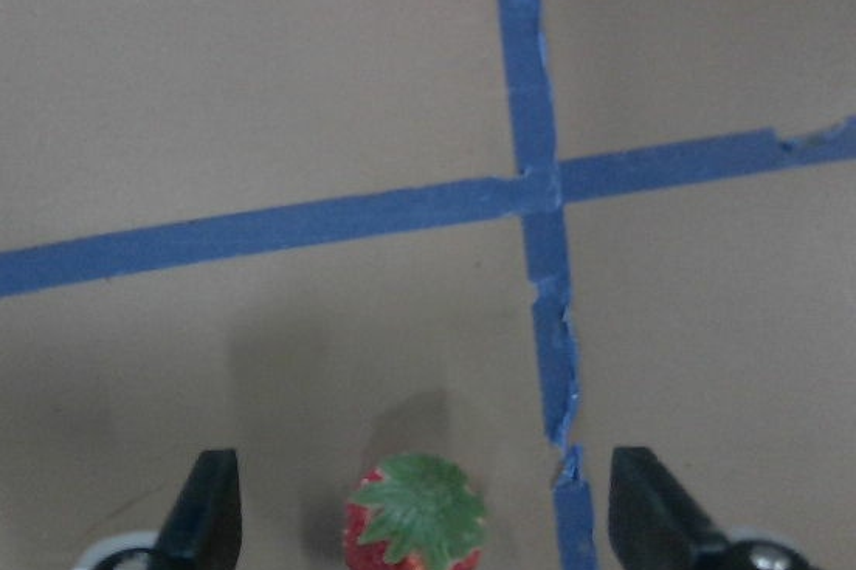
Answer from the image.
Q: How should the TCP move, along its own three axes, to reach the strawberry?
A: 0.3 cm to the left, 0.9 cm down and 1.0 cm back.
